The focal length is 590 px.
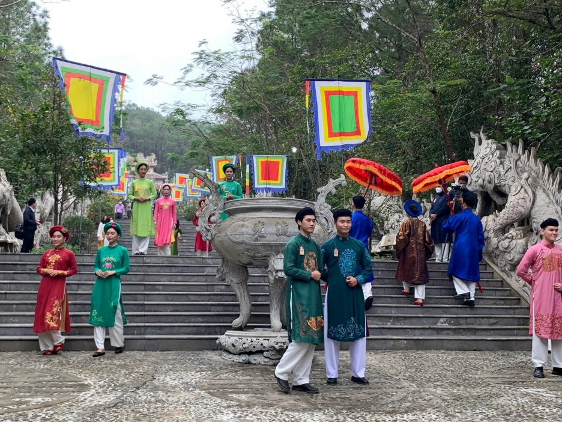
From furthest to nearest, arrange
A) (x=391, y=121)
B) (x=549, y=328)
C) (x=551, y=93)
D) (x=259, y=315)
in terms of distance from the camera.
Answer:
(x=391, y=121), (x=551, y=93), (x=259, y=315), (x=549, y=328)

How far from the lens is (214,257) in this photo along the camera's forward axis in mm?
9167

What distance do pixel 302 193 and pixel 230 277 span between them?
1362 centimetres

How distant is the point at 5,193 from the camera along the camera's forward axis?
463 inches

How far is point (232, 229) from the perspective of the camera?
228 inches

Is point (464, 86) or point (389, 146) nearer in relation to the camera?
point (464, 86)

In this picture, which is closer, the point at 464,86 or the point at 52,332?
the point at 52,332

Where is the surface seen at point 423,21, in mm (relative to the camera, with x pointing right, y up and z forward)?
(3860, 5156, 16466)

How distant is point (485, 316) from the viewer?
305 inches

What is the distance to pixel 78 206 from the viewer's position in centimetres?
2736

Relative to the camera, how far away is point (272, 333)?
569 cm

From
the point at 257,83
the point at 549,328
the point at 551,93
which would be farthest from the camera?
the point at 257,83

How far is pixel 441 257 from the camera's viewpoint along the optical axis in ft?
32.9

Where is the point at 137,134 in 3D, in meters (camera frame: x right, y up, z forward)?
(-13.53, 7.20, 55.68)

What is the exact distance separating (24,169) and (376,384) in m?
11.9

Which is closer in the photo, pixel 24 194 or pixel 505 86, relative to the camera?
pixel 505 86

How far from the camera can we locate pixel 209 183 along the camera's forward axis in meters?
6.19

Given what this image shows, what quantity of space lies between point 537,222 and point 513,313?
4.90 ft

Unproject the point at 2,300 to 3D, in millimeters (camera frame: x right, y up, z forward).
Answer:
(-3474, -1118, 7271)

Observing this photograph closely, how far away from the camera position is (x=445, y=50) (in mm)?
12332

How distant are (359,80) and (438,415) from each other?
7927mm

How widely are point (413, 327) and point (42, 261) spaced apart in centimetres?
437

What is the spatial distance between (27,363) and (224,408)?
2.50 metres
